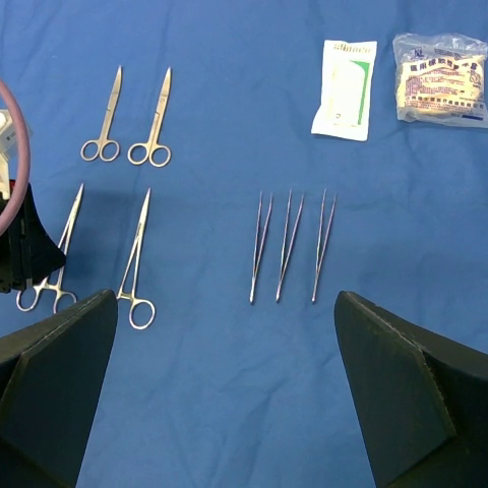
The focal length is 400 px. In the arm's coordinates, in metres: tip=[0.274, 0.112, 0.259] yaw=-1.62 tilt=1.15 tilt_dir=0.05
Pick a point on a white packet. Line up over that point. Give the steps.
White packet: at (348, 61)
Going straight down, the gripper lands at: (276, 332)
Error right in the image ≈ 0.092 m
Error up in the image ≈ 0.305 m
Image right, in the arm's axes = (cos(yaw), sin(yaw)) = (cos(-1.62), sin(-1.62)) = (-0.049, -0.999)
Image up, in the arm's axes = (-sin(yaw), cos(yaw)) = (0.999, -0.049)
Move = error right · image right + error up · image up = 0.092 · (-0.049, -0.999) + 0.305 · (0.999, -0.049) = (0.300, -0.107) m
Goal = tip + move = (0.274, 0.112) + (0.300, -0.107) = (0.574, 0.005) m
Distance to move = √(0.300² + (-0.107)²) = 0.319 m
Already lined up (within 0.02 m)? 0.319 ≥ 0.02, so no
